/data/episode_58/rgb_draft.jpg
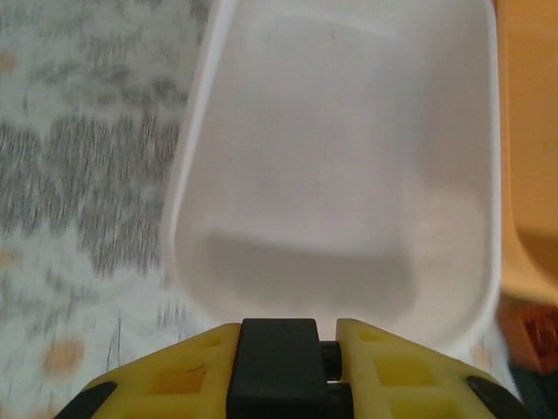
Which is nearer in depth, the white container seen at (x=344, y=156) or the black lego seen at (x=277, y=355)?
the black lego
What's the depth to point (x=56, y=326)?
20.1 centimeters
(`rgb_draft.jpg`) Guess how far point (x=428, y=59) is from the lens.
26.3 centimeters
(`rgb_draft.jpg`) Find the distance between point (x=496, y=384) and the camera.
6.0 centimeters
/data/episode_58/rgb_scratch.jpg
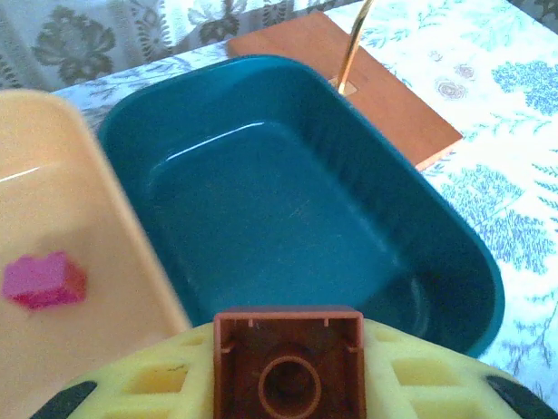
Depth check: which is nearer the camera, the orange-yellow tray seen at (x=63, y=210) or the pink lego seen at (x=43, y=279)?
the pink lego
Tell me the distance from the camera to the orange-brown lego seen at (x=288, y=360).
7.1 centimeters
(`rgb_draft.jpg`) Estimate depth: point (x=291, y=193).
23.4 centimeters
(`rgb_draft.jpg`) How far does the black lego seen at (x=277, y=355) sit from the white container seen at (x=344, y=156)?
18.7 centimeters
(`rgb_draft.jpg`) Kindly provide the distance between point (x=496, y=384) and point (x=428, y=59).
25.9 centimeters
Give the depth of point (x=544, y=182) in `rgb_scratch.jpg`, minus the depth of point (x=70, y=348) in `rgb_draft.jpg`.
11.6 centimeters
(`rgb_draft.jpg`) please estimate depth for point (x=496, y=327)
23.1 centimeters
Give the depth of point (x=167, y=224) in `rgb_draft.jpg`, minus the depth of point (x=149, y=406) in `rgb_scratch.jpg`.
16.3 centimeters
